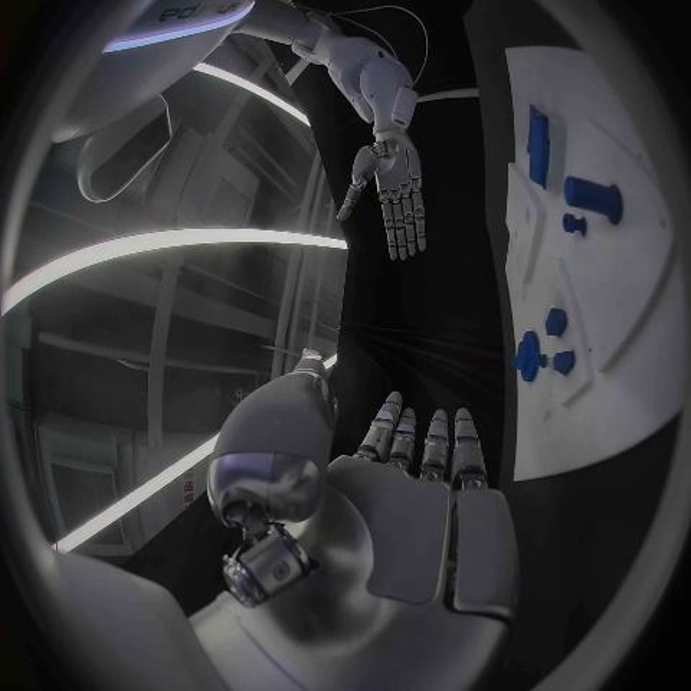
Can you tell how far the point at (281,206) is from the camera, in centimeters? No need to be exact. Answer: 253 cm
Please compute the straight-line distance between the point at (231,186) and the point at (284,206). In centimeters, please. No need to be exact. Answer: 87 cm
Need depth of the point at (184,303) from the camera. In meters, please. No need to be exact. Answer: 1.55 m
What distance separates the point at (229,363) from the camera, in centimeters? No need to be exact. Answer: 204 cm
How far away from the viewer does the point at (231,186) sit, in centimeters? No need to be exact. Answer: 185 cm
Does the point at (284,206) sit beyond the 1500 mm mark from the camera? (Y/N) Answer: Y
